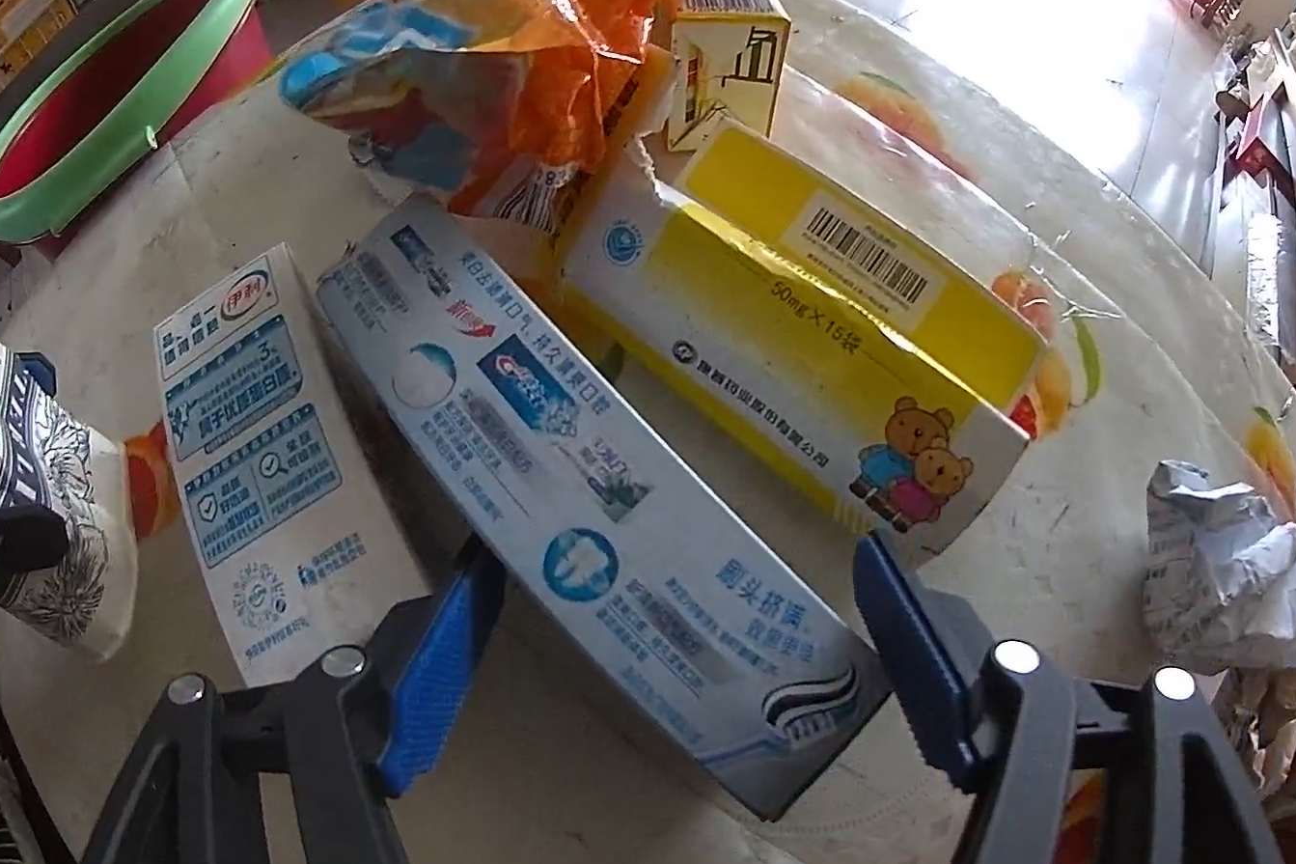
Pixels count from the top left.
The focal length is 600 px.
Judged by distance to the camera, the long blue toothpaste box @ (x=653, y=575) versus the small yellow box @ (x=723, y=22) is closer.
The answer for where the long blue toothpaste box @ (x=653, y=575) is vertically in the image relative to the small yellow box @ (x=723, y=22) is down.
